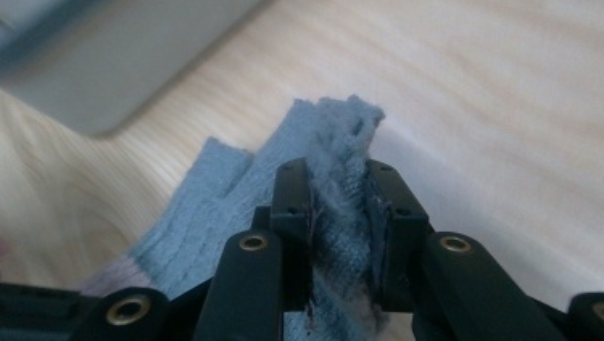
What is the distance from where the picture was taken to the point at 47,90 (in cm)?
19.7

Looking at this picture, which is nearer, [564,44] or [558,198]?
[558,198]

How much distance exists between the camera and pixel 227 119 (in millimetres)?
225

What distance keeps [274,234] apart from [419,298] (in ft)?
0.108

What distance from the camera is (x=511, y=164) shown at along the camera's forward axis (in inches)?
6.60

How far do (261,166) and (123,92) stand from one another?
13.5cm

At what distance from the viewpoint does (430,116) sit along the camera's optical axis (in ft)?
0.624

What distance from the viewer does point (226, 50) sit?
0.839ft

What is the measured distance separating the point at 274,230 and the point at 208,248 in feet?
0.238

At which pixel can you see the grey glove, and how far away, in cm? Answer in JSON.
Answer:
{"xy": [224, 198], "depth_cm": 15.3}

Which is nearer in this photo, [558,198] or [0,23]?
[558,198]

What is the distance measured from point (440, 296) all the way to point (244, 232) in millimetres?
40

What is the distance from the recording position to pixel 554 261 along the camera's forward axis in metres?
0.145

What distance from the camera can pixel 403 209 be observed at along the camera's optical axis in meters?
0.077

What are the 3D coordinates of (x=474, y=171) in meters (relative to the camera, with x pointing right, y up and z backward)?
(0.084, 0.000, -0.171)

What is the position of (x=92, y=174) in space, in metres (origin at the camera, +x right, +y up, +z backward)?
(-0.141, -0.003, -0.232)

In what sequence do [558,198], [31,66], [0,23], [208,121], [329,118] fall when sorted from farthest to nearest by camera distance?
[0,23], [208,121], [31,66], [558,198], [329,118]

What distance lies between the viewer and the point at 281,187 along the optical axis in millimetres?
90

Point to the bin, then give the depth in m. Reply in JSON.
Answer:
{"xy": [118, 53], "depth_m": 0.209}
